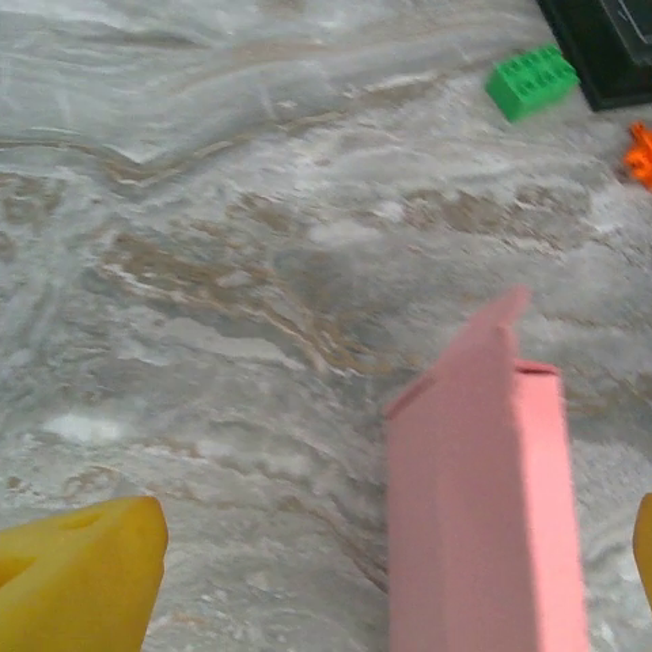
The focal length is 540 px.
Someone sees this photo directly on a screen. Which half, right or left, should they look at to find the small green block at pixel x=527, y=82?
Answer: Right
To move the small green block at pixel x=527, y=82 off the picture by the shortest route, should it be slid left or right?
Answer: Right
